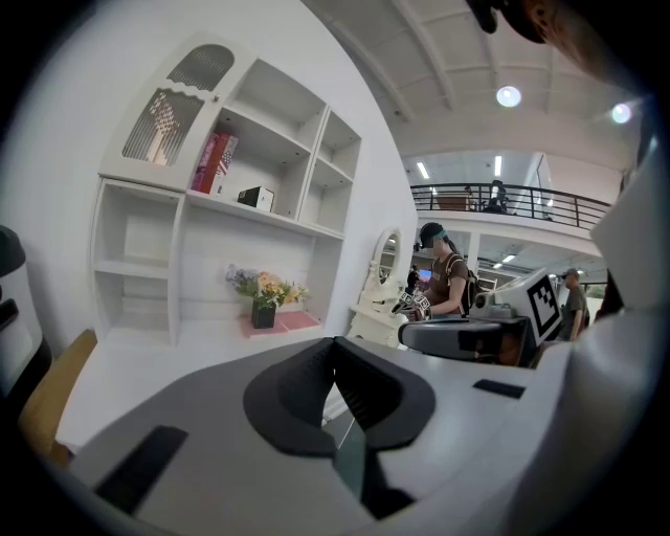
1. Would point (310, 198) be more than 1 foot from the camera in this shot? Return a boolean.
True
2. How far does point (438, 164) sit from point (375, 185) in feet?
15
3. From this vantage point, how far off is point (309, 197) in feet?
3
4. Point (438, 164) and point (362, 233): which is further from the camera?
point (438, 164)
5. Ranking point (246, 330) and point (375, 185) by distance from the camera, which comes out farther?
point (375, 185)
6. Quick check: how far is point (310, 198) from point (362, 233) in feet?
2
